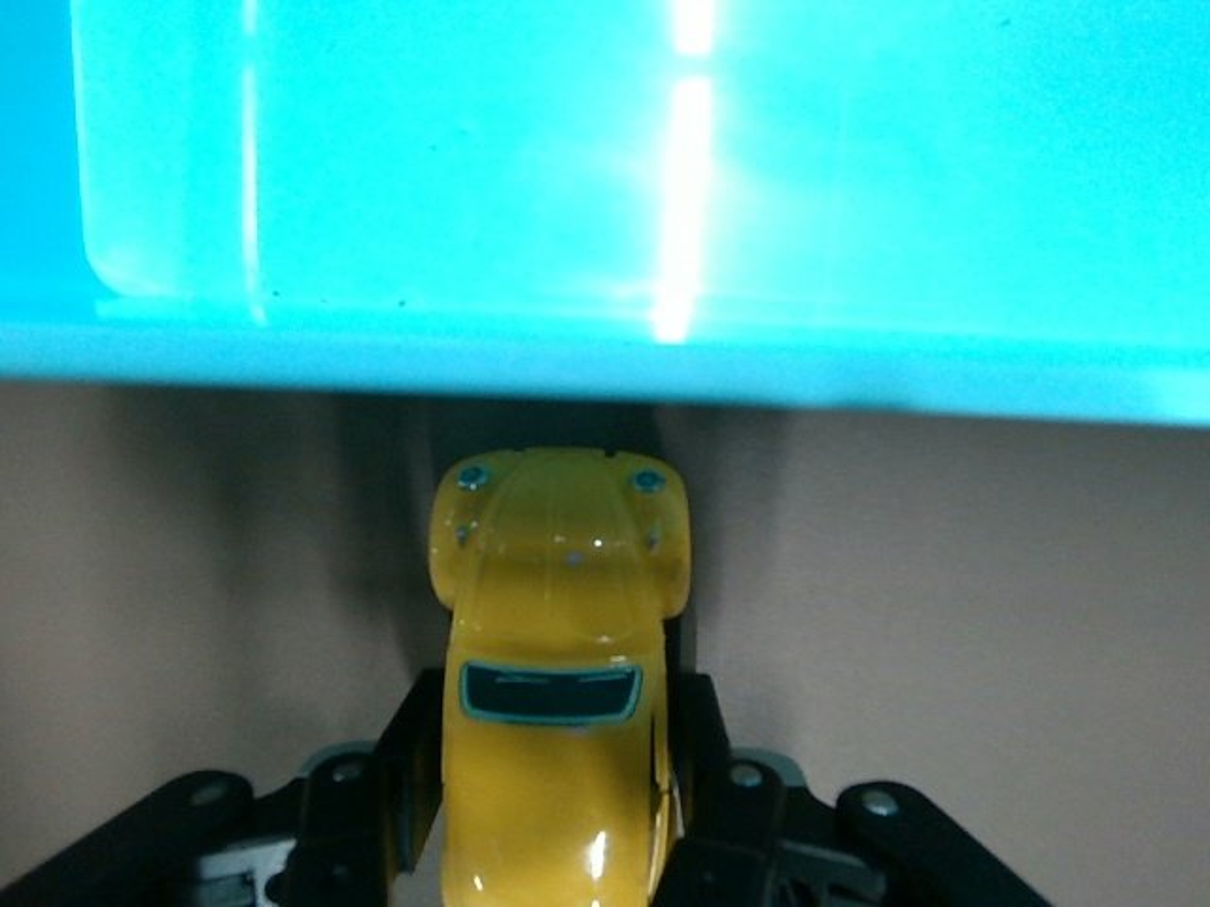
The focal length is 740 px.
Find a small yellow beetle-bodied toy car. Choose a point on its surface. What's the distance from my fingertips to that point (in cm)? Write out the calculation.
Where the fingertips would meet: pixel (564, 738), depth ≈ 16.4 cm
Small yellow beetle-bodied toy car: pixel (558, 709), depth ≈ 12.1 cm
Ahead = object depth - fingertip depth = 12.1 - 16.4 = -4.3 cm
Right of the fingertips ≈ 0.2 cm
Down from the fingertips ≈ -2.1 cm
Distance = √(ahead² + right² + down²) = √((-4.3)² + 0.2² + (-2.1)²) = 4.8 cm
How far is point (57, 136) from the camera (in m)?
0.136
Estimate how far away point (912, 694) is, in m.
0.170
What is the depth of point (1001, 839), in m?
0.177
